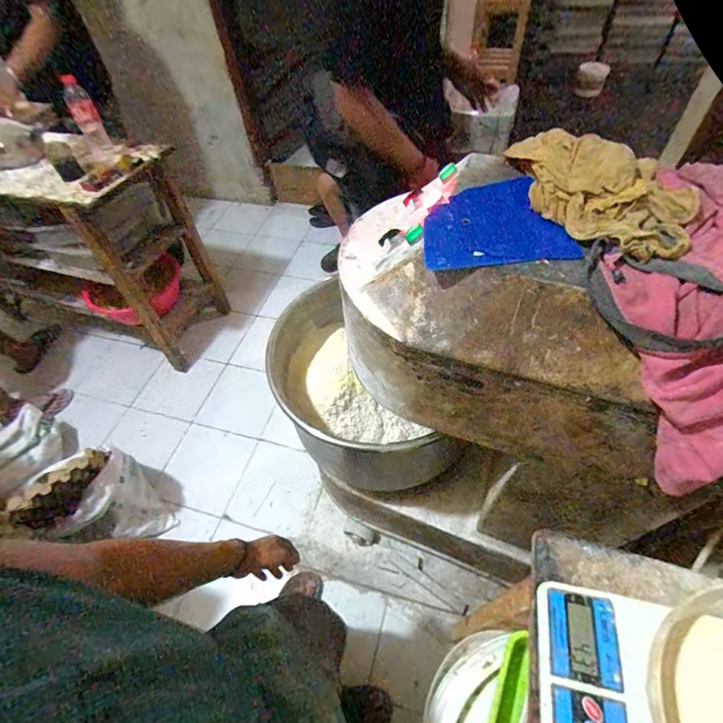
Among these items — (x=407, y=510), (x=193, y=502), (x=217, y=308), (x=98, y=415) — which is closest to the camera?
(x=407, y=510)

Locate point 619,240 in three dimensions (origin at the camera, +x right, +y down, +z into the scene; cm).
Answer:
(28.4, -13.3, 43.6)

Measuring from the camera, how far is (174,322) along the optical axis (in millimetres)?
1754

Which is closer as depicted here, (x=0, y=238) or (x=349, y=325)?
(x=349, y=325)

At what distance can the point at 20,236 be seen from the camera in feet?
4.90

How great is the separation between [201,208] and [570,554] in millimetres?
2733

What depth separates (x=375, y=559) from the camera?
1.21 meters

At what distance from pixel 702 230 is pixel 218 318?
1.81 meters

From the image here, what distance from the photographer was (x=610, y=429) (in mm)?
494

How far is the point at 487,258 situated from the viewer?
476mm

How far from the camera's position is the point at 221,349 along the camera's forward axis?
1796 mm

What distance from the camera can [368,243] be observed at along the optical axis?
2.050 ft

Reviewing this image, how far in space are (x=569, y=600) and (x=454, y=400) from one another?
0.885 feet

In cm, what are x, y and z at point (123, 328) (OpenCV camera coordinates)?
(-105.8, -14.7, 175.9)

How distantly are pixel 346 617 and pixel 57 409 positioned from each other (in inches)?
61.21

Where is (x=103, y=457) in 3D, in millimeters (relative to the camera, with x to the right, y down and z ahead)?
(-739, 275, 1134)

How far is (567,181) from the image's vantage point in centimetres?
47.7

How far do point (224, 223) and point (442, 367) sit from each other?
2.40 m

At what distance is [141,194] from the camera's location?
1383 mm

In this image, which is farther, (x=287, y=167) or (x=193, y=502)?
(x=287, y=167)

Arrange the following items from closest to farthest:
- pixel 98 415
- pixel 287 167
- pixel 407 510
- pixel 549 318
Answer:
pixel 549 318, pixel 407 510, pixel 98 415, pixel 287 167

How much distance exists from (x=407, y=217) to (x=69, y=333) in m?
1.88

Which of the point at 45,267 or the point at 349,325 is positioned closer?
the point at 349,325
